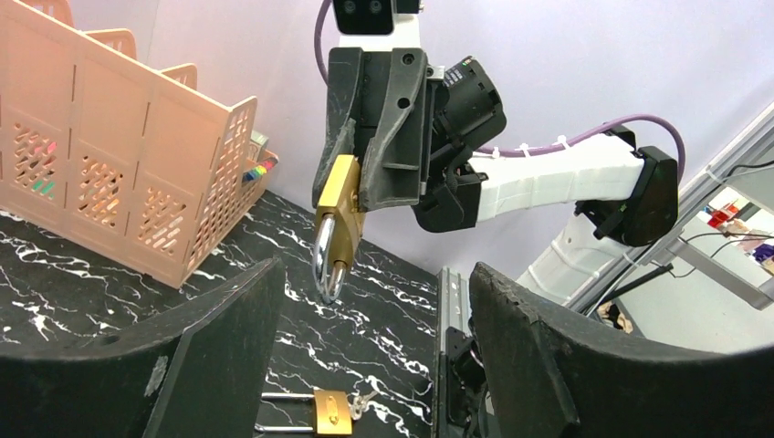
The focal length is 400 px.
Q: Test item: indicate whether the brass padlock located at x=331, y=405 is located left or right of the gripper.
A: left
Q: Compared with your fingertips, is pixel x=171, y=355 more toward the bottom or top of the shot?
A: bottom
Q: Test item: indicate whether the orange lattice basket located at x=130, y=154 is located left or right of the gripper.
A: left
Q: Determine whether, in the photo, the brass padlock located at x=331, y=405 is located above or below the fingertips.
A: below
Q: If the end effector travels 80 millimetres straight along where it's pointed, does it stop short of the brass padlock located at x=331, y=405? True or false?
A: false
